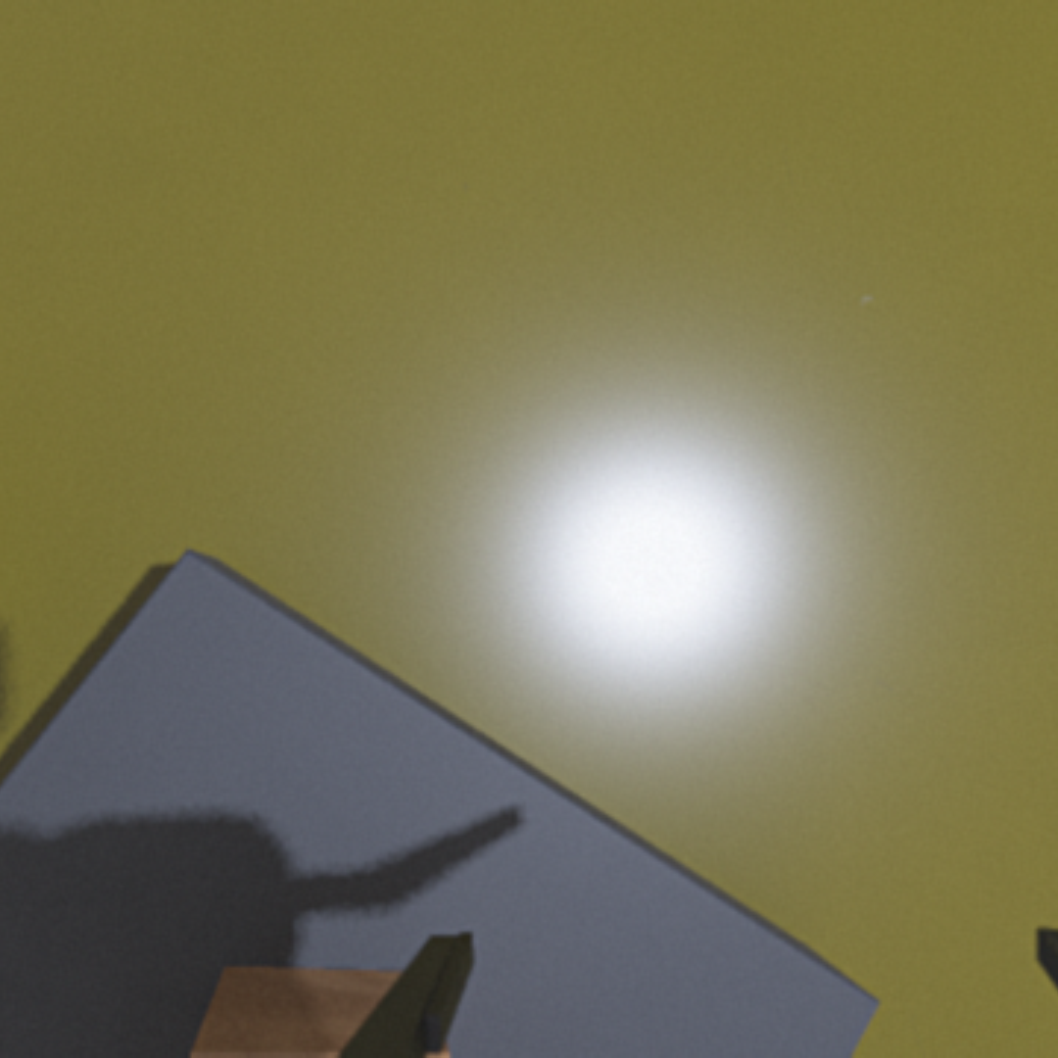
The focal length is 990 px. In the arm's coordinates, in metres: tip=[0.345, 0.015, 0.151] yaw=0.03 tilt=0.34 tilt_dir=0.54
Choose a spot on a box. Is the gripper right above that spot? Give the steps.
Box: pixel (307, 862)
Where the gripper would land: (526, 746)
Gap right in the image ≈ -0.062 m
Gap up in the image ≈ -0.018 m
Image right, in the arm's axes = (cos(yaw), sin(yaw)) = (cos(0.03), sin(0.03)) = (1.000, 0.030)
Image up, in the arm's axes = (-sin(yaw), cos(yaw)) = (-0.030, 1.000)
Move = gap right · image right + gap up · image up = -0.062 · (1.000, 0.030) + (-0.018) · (-0.030, 1.000) = (-0.061, -0.020) m
New position = tip + move = (0.345, 0.015) + (-0.061, -0.020) = (0.284, -0.005) m
Length of the move = √((-0.061)² + (-0.020)²) = 0.064 m
Lined up (within 0.02 m)? 0.064 ≥ 0.02, so no
